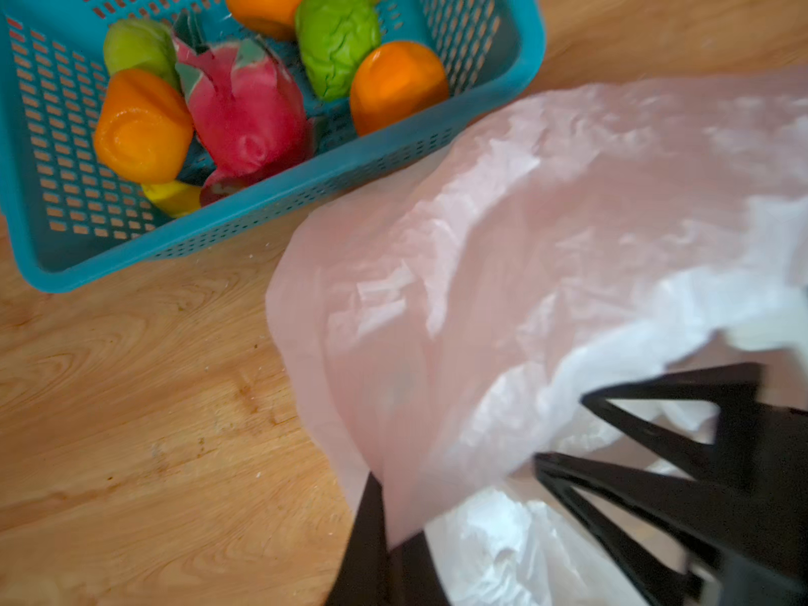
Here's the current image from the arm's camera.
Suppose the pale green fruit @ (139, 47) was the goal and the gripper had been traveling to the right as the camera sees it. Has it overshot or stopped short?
Overshot.
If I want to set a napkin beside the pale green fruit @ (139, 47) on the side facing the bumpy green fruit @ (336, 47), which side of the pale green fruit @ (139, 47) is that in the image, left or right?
Right.
